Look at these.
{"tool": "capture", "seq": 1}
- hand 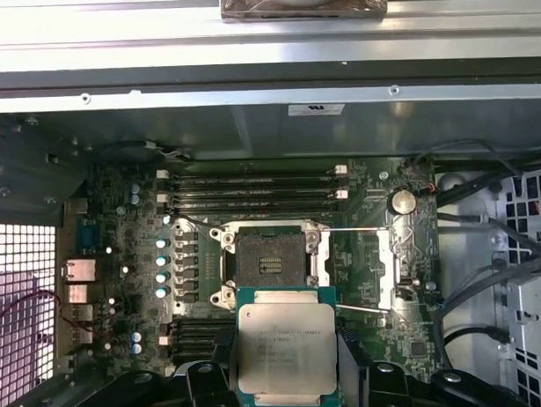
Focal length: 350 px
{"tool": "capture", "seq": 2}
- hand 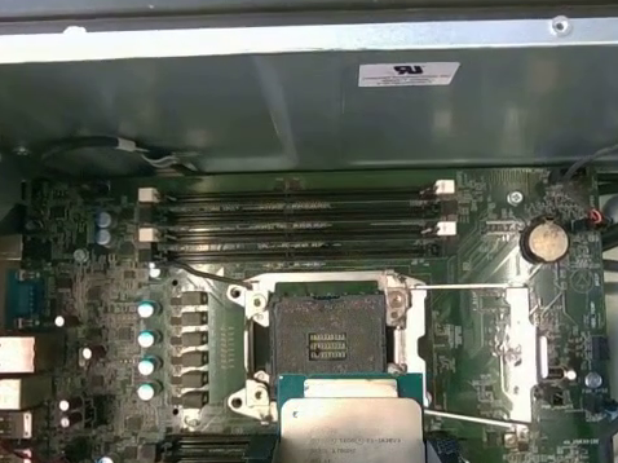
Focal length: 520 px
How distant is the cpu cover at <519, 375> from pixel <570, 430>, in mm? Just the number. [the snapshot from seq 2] 68
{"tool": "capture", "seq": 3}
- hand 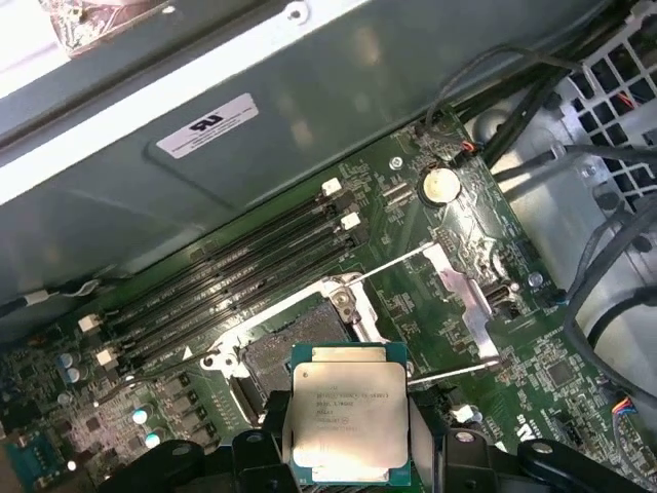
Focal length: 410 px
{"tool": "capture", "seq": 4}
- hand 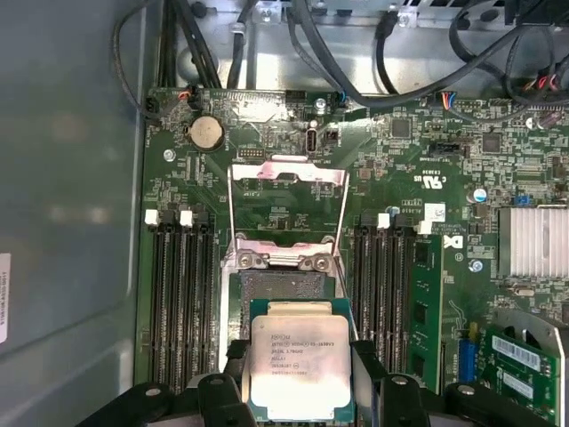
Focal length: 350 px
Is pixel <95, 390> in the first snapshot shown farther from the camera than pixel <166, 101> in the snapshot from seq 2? Yep
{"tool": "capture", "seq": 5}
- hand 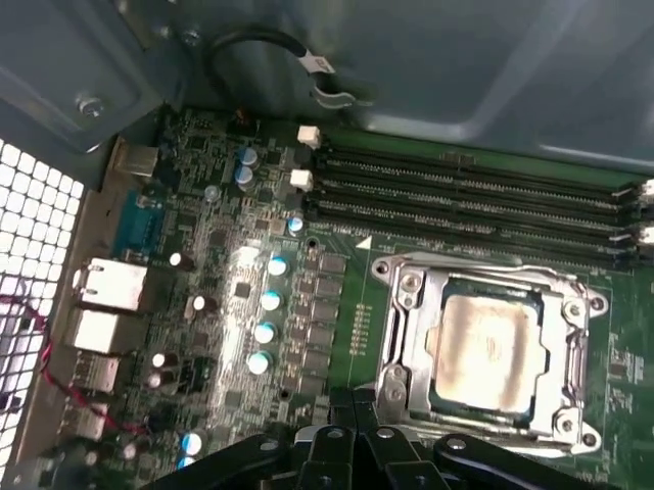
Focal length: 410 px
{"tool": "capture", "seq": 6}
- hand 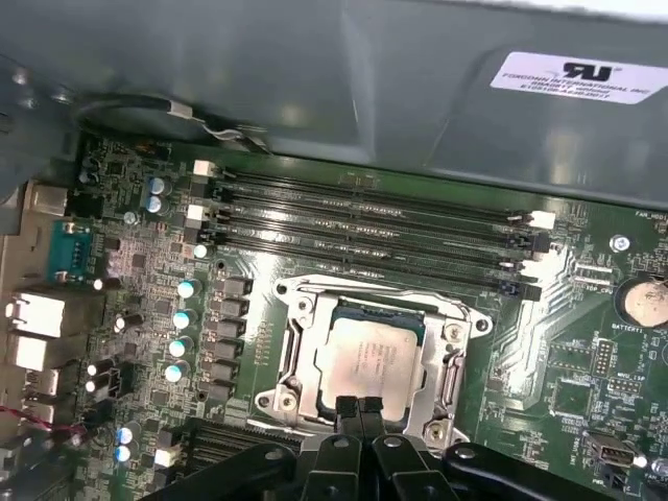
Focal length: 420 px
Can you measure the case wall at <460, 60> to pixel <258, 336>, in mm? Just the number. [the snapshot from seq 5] 129
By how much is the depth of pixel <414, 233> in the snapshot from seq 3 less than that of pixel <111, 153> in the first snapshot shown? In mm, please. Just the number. 41
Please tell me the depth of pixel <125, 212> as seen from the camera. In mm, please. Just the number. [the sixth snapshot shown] 208
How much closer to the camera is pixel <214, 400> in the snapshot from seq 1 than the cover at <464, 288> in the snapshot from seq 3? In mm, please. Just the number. 133
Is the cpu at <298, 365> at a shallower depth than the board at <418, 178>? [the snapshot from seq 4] Yep
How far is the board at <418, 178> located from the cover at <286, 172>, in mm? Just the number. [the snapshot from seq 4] 84
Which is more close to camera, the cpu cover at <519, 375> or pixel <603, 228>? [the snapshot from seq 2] cpu cover at <519, 375>
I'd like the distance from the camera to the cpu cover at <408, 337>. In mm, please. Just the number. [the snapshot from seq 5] 169
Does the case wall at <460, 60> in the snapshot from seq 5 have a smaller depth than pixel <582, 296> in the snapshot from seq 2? Yep
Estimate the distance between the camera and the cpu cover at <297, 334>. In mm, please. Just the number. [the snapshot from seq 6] 194
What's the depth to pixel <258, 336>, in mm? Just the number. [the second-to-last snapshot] 168
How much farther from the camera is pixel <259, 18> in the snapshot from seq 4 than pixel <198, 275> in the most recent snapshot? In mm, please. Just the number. 35
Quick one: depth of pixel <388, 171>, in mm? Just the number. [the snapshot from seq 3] 231
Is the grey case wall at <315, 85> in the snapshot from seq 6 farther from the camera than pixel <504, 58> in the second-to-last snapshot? Nope
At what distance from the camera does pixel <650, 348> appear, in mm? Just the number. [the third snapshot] 237
